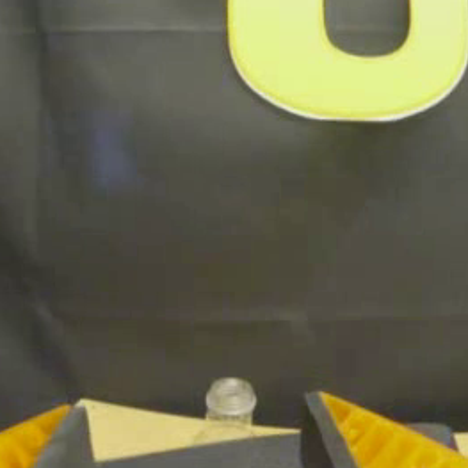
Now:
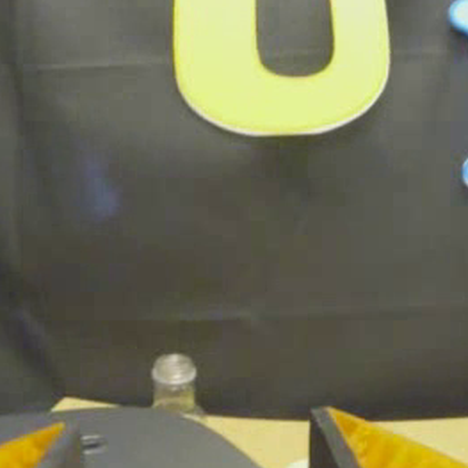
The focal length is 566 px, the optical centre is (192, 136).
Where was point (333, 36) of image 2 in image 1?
[410, 12]
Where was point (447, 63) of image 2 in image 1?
out of view
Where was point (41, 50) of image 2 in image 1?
[73, 10]
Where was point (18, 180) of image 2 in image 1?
[39, 158]
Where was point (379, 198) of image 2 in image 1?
[447, 196]
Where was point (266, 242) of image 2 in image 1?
[320, 240]
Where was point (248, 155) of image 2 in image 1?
[303, 141]
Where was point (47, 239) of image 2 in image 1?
[70, 227]
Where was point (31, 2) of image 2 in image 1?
out of view
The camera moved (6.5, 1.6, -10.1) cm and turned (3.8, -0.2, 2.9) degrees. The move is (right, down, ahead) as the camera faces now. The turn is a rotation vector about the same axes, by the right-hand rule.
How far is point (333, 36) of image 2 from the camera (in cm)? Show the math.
In image 1: (410, 12)
Lens distortion: too large to triangulate
Depth ≈ 75.1 cm
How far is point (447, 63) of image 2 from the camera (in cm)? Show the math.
In image 1: out of view, so can't triangulate
Depth ≈ 73.7 cm
